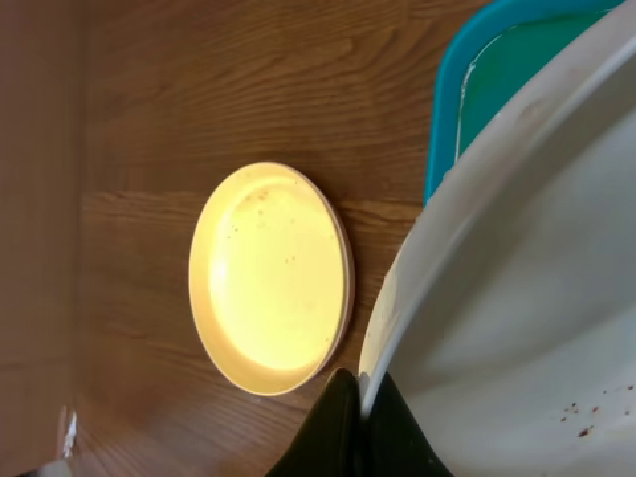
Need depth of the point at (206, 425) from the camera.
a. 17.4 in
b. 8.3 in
a
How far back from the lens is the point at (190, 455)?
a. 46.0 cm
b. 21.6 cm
a
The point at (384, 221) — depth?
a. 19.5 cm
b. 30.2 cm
b
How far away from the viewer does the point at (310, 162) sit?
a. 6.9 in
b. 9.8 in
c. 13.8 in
c
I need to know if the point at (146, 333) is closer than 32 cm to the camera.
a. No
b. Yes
a
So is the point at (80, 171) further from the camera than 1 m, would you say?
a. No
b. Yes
a
